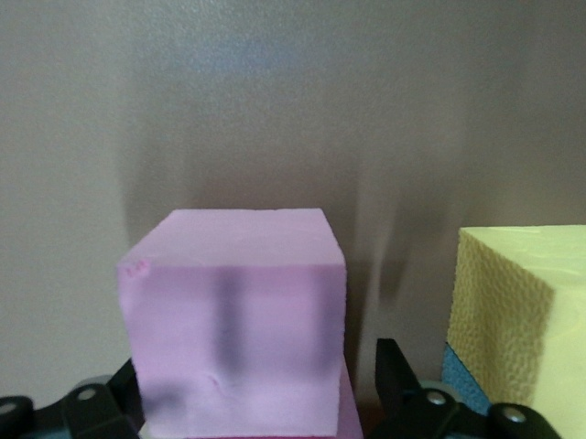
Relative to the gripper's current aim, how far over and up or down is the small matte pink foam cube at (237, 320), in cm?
Jog 0.5 centimeters to the left and 4.1 centimeters up.
